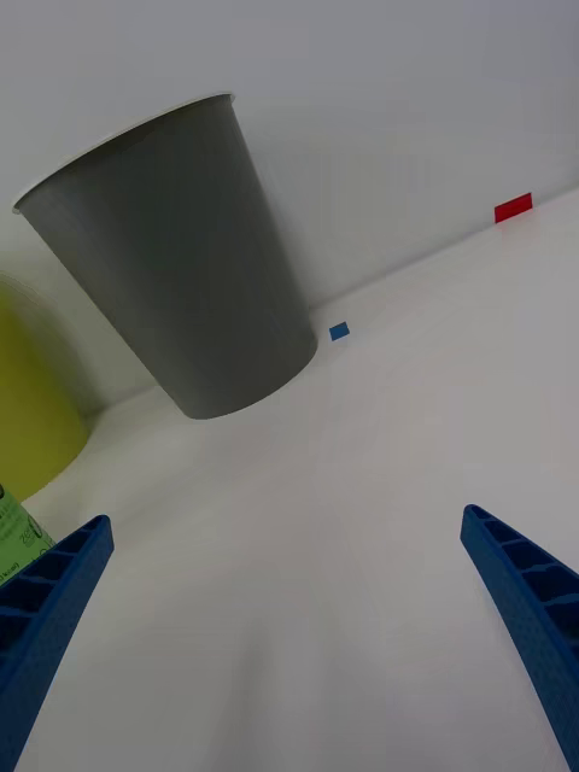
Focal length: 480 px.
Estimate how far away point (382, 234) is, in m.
0.55
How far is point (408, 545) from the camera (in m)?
0.21
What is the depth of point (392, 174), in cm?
52.3
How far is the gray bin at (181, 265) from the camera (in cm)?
36.8
